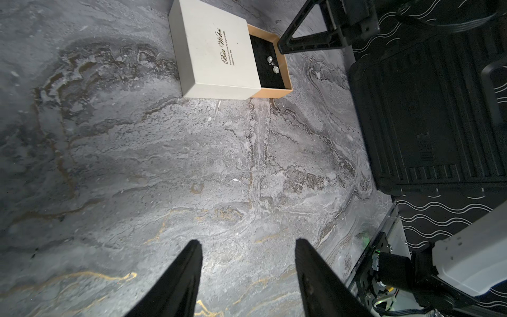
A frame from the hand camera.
Q: What lateral offset do the fingertips have to make up to be aligned with the tiny silvery earring seen at <270, 58>?
A: 3.2 centimeters to the right
Q: Please report the distance between the lens and the tiny silvery earring seen at <270, 58>.
A: 27.0 centimeters
Q: How far do you have to raise or lower the gripper, in its own frame, to point straight at the tiny silvery earring seen at <270, 58>?
A: 8.2 centimeters up
